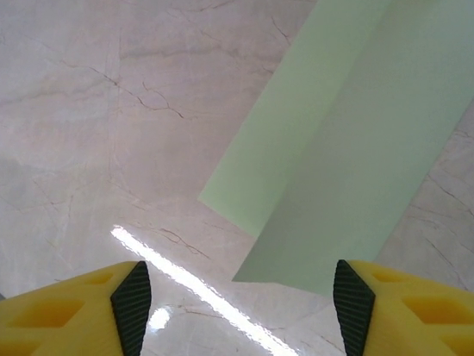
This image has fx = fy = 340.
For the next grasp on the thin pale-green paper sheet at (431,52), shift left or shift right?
Hmm, right.

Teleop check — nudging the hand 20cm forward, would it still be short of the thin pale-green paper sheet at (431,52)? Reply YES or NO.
NO

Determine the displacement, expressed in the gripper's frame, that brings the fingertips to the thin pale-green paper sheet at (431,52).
Move the gripper 7.2cm to the right, 5.0cm up and 6.3cm forward.

